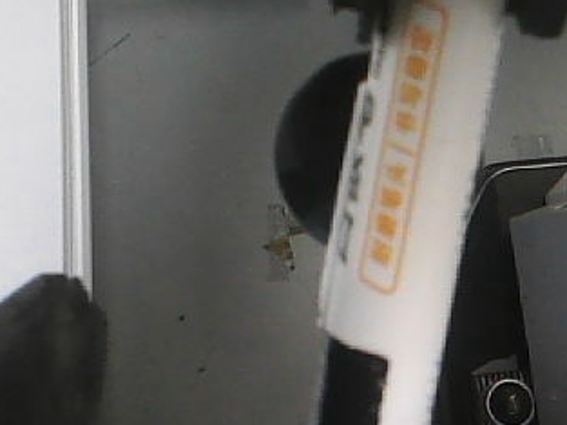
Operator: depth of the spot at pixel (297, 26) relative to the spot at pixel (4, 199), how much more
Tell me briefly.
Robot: Estimated 73.6 cm.
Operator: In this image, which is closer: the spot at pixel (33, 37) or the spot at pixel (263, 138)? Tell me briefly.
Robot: It's the spot at pixel (33, 37).
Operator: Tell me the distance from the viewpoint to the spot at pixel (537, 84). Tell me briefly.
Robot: Maybe 114.3 cm.
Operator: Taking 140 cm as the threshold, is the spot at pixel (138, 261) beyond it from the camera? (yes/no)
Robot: no
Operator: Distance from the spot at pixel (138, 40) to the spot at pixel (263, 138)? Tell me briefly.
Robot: About 21.3 cm.
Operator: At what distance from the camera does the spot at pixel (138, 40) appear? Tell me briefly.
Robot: Close to 117.3 cm.
